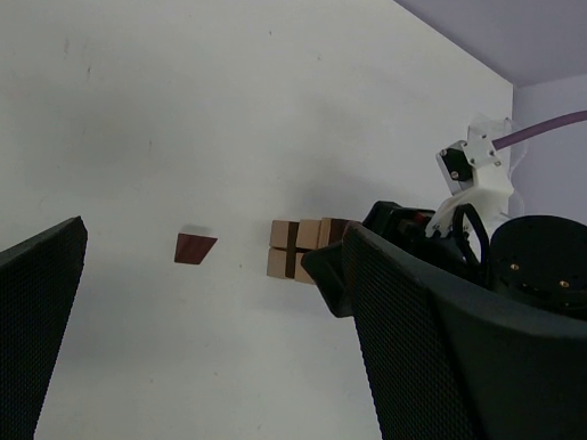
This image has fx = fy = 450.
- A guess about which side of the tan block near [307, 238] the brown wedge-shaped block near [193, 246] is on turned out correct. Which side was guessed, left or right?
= left
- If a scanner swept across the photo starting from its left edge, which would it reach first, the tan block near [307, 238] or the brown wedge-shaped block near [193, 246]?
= the brown wedge-shaped block
